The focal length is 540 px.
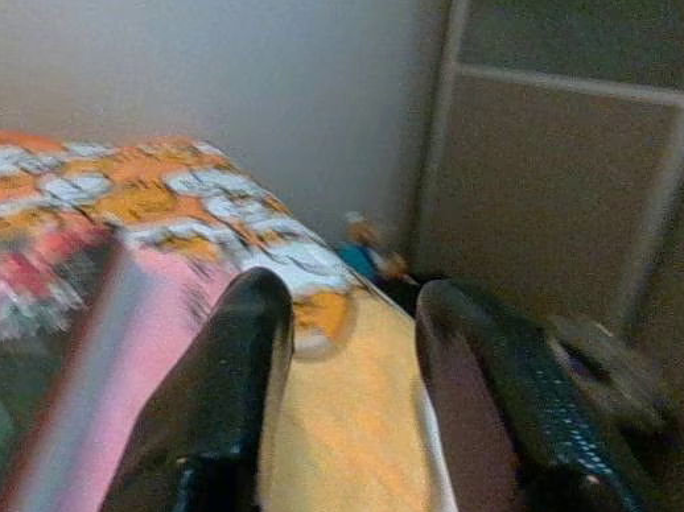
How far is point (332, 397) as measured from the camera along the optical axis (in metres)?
0.40

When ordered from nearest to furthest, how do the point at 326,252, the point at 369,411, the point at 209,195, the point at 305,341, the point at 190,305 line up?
the point at 190,305 → the point at 369,411 → the point at 305,341 → the point at 326,252 → the point at 209,195

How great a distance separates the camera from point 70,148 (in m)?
1.00

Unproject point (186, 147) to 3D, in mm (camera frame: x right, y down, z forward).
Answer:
(-327, -228, 1091)

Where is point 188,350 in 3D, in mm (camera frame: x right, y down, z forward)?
(-22, 13, 75)

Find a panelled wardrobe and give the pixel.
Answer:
(577,107)

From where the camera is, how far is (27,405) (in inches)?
7.59

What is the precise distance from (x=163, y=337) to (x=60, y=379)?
0.06 m

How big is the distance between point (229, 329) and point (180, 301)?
23.9 centimetres

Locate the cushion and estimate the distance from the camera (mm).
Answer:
[37,371], 208 mm

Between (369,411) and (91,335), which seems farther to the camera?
(369,411)

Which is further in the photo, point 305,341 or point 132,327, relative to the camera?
point 305,341

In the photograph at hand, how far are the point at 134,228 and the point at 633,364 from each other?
84.8 centimetres

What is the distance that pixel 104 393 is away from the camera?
0.22m

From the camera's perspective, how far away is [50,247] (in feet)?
0.93

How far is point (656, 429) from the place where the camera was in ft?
2.91

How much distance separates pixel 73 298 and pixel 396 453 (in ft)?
0.75

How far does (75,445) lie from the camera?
0.19 meters

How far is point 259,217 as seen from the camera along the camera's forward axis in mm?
758
